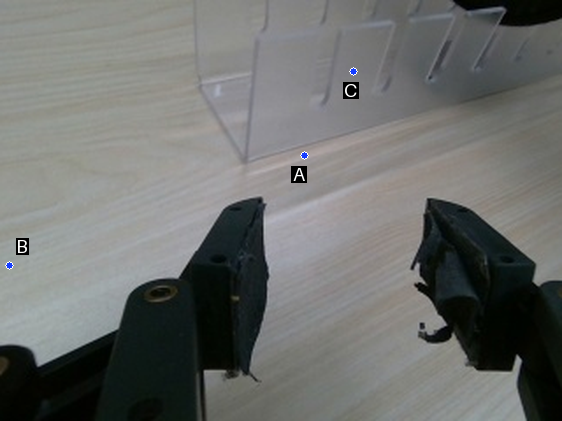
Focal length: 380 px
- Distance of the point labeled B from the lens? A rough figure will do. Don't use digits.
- fifteen centimetres
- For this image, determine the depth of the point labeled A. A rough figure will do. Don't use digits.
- twenty centimetres
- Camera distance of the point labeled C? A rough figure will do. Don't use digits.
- eighteen centimetres
